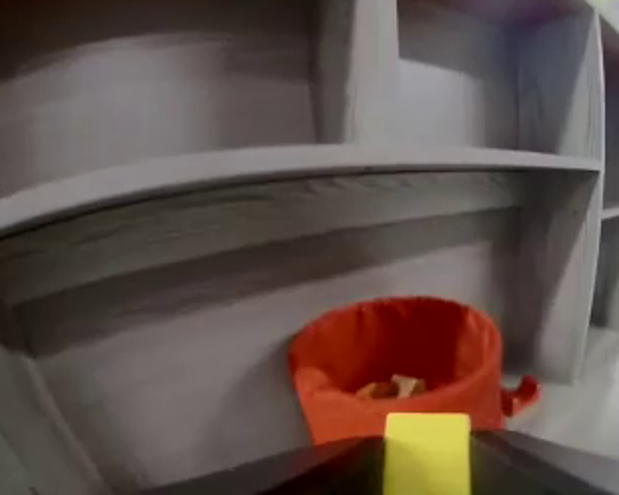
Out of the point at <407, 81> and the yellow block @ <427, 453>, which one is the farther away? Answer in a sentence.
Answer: Ranking the point at <407, 81> and the yellow block @ <427, 453> by depth, the farther comes out as the point at <407, 81>.
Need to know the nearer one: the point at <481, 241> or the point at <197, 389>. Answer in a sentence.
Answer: Depth-wise, of the point at <481, 241> and the point at <197, 389>, the nearer is the point at <197, 389>.
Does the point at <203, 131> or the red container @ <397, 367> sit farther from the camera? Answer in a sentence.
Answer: Of the point at <203, 131> and the red container @ <397, 367>, the more distant from the viewpoint is the red container @ <397, 367>.
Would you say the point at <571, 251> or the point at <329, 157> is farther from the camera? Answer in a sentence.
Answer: Out of the point at <571, 251> and the point at <329, 157>, the one further from the camera is the point at <571, 251>.
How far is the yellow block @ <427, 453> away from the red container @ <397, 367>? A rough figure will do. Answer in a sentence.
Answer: The yellow block @ <427, 453> and the red container @ <397, 367> sit about 26 cm from each other.
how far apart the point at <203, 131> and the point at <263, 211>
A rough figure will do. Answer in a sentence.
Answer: The point at <203, 131> and the point at <263, 211> are 9 cm apart.
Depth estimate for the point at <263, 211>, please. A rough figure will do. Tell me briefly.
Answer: The camera depth at the point at <263, 211> is 27 cm.
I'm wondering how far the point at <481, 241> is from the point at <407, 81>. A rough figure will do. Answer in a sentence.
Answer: The actual distance between the point at <407, 81> and the point at <481, 241> is close to 23 cm.
